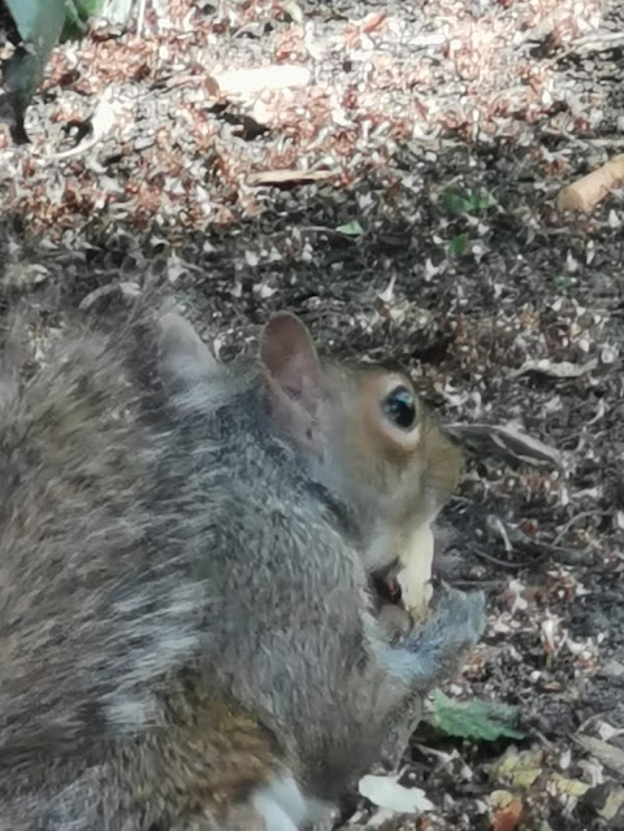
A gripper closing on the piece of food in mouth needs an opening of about 0.7 centimetres.
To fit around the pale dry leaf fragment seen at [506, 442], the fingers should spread 0.8 centimetres.
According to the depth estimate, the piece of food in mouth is 55.9 centimetres from the camera.
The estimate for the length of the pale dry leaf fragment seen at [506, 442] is 3.0 centimetres.
